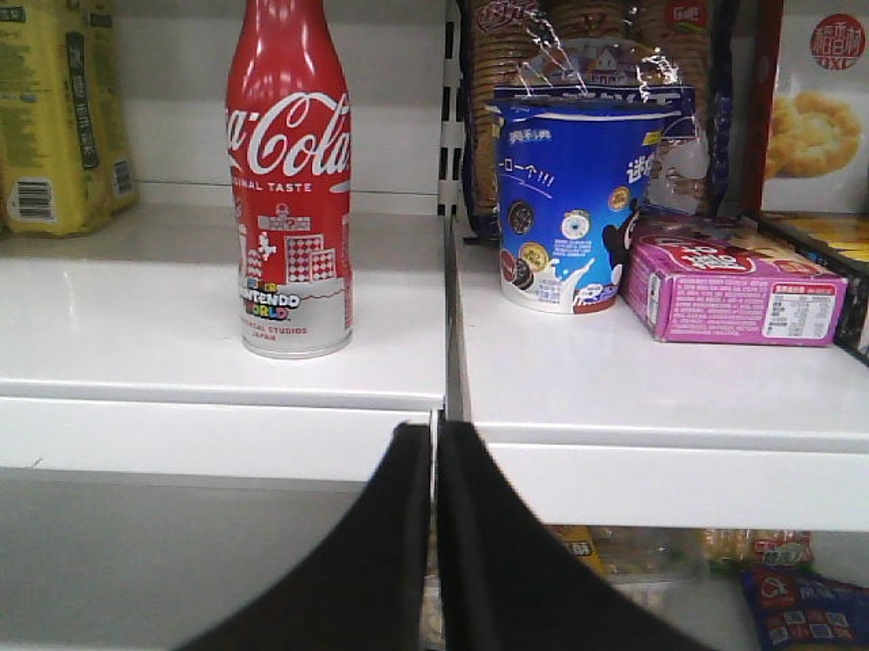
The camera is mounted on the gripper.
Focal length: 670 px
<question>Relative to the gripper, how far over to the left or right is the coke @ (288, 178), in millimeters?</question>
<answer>Left 56 mm</answer>
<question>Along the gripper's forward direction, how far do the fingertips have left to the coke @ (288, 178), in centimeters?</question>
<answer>17.2 cm</answer>
